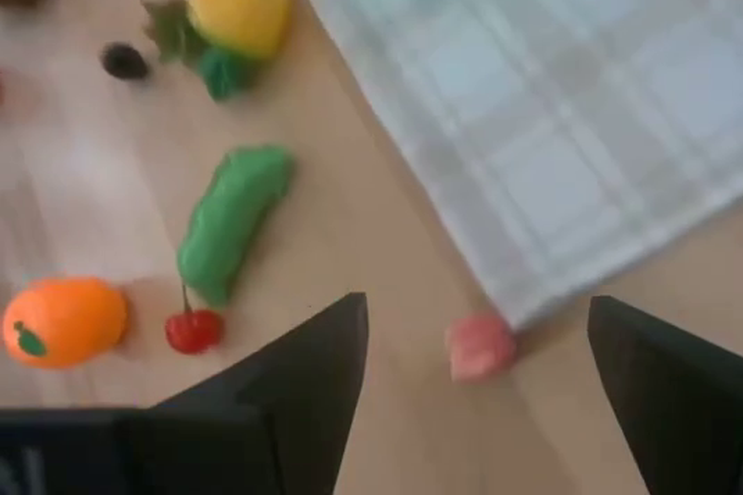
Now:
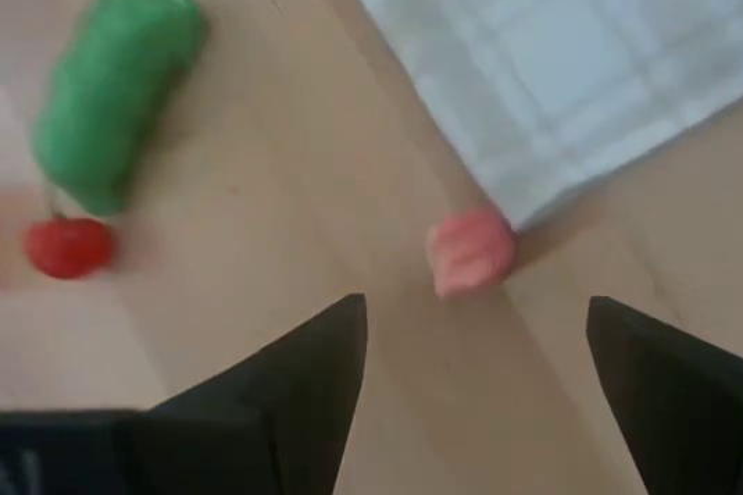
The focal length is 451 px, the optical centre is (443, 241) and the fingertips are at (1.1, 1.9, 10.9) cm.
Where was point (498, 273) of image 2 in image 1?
[501, 363]
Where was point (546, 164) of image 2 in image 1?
[537, 276]
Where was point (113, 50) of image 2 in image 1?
[231, 195]
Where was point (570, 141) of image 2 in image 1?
[557, 258]
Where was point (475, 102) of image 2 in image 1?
[483, 228]
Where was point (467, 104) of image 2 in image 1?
[476, 231]
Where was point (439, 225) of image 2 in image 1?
[453, 325]
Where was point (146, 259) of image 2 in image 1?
[243, 341]
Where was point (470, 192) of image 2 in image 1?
[480, 299]
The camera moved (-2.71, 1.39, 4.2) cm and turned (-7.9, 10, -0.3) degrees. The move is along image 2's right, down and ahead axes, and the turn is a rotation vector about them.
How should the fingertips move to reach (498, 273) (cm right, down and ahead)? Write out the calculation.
Same point in image 1: (501, 363)
Lens distortion: small
Corrected for the turn = (501, 363) rotated by (7.9, -10, 0.3) degrees = (421, 298)
Shift in x = 421 - 498 = -77 px
Pixels from centre = 421 - 443 = -22 px
Depth = (focal length * move right - pixels from centre * move ahead) / shift = (451 * (-2.71) - (-22) * 4.2) / (-77) = (-1222.21 - (-92.4)) / (-77) = -1129.81 / (-77) = 14.7 cm
Right of the camera = (x - centre x) * depth / focal length = (498 - 443) * 14.7 / 451 = 1.8 cm
Down from the camera = (y - centre y) * depth / focal length = (273 - 241) * 14.7 / 451 = 1.0 cm
From the fingertips = (right, down, depth) - fingertips = (1.8, 1.0, 14.7) - (1.1, 1.9, 10.9) = (0.7, -0.9, 3.8) cm
Is that point where the fingertips would close? no
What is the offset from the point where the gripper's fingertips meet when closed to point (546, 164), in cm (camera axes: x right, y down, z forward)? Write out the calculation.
Same point in image 1: (537, 276)
Lens distortion: small
Corrected for the turn = (537, 276) rotated by (7.9, -10, 0.3) degrees = (457, 214)
Shift in x = 457 - 546 = -89 px
Pixels from centre = 457 - 443 = 14 px
Depth = (focal length * move right - pixels from centre * move ahead) / shift = (451 * (-2.71) - 14 * 4.2) / (-89) = (-1222.21 - 58.8) / (-89) = -1281.01 / (-89) = 14.4 cm
Right of the camera = (x - centre x) * depth / focal length = (546 - 443) * 14.4 / 451 = 3.3 cm
Down from the camera = (y - centre y) * depth / focal length = (164 - 241) * 14.4 / 451 = -2.5 cm
From the fingertips = (right, down, depth) - fingertips = (3.3, -2.5, 14.4) - (1.1, 1.9, 10.9) = (2.2, -4.4, 3.5) cm
Is that point where the fingertips would close? no
